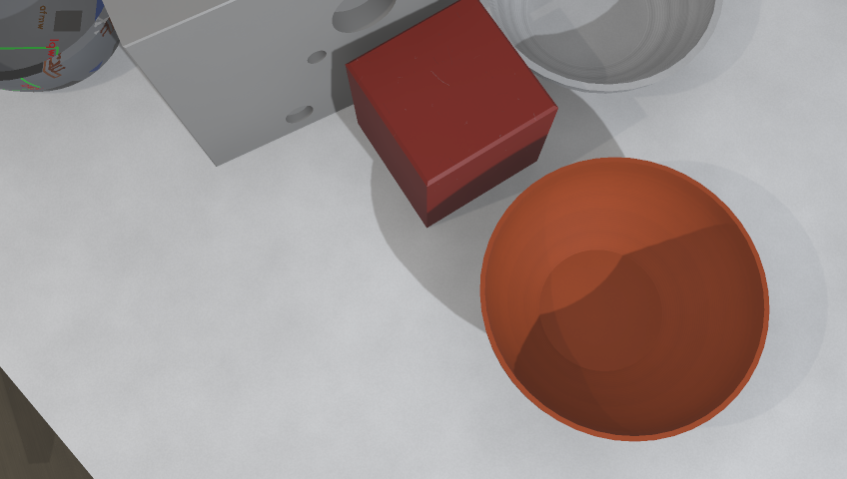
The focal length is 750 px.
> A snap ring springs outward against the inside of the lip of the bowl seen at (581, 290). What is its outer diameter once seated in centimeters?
approximately 9.8 centimetres
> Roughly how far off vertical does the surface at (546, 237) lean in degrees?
approximately 46 degrees
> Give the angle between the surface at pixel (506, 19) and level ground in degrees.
approximately 46 degrees
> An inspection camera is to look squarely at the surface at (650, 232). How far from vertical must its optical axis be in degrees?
approximately 44 degrees
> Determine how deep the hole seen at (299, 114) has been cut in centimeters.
approximately 0.4 centimetres
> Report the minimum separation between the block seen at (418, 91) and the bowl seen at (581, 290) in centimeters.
approximately 1.6 centimetres
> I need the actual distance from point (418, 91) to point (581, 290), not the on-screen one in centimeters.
approximately 10.4 centimetres
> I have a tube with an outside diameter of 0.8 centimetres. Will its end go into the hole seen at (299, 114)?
yep
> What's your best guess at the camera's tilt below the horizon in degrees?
approximately 75 degrees
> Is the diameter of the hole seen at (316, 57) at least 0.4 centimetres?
yep
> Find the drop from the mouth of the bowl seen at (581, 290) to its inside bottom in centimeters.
approximately 3.6 centimetres
